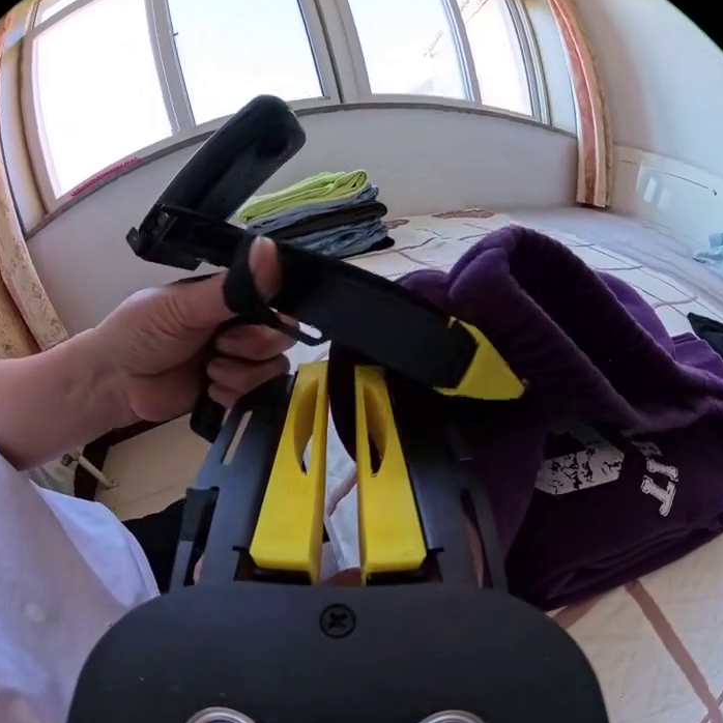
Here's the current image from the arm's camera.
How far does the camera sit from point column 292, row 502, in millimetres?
66
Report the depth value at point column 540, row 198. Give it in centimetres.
120.7
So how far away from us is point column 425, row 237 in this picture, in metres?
0.743
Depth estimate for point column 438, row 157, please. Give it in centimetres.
99.7
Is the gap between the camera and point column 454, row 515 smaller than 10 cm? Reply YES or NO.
YES.
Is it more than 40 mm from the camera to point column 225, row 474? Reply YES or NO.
YES.
